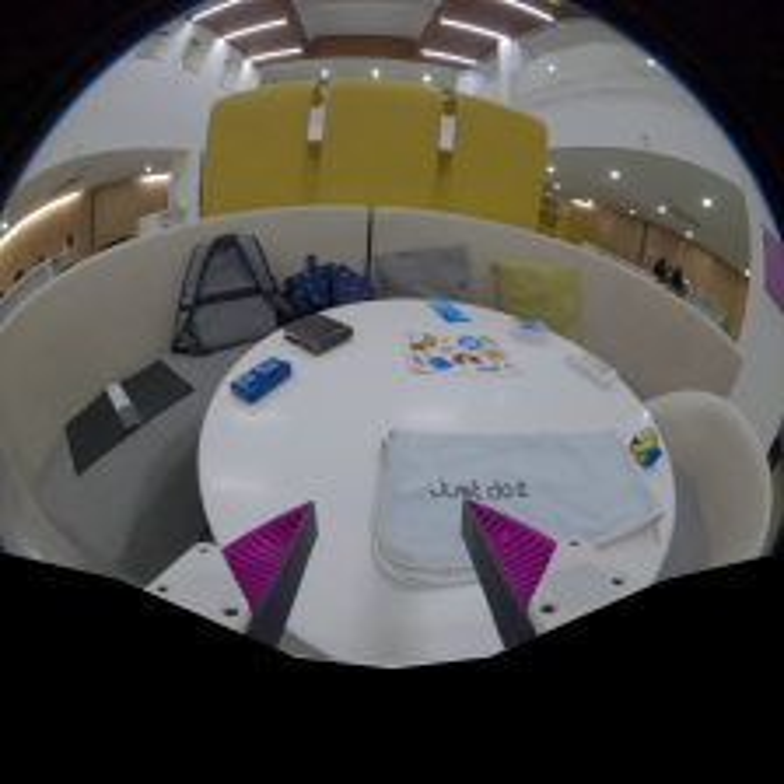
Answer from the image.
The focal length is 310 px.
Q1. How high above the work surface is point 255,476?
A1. 0 millimetres

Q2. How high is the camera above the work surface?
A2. 279 millimetres

